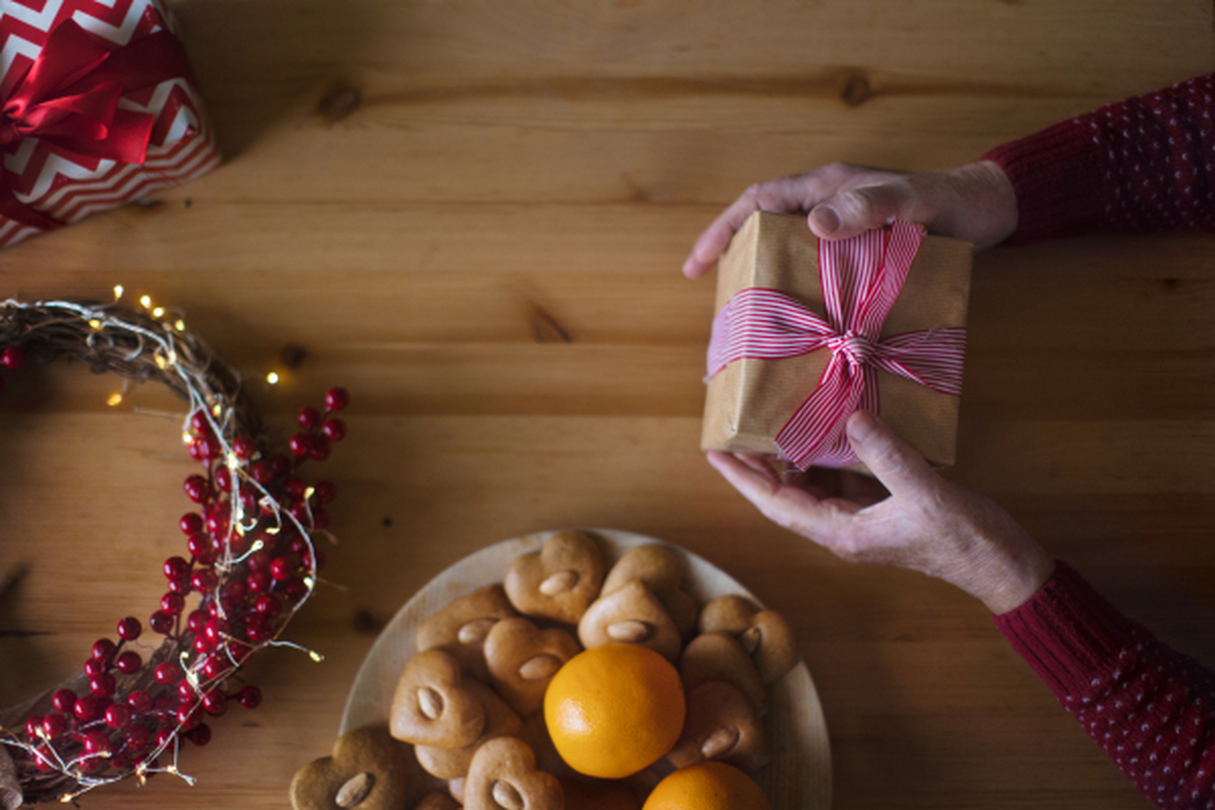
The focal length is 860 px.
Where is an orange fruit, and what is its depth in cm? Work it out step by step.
Position in the image: (614, 709)
Edge pixels: (553, 740), (677, 679)
Size in pixels = sqrt((677 - 553)^2 + (740 - 679)^2) = 138 px
Real size: about 7.4 cm
Distance = focal length * real size / size in pixels = 860 * 7.4 / 138 = 46.1 cm
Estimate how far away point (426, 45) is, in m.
0.64
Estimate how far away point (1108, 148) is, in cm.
57.5
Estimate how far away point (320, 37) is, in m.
0.64
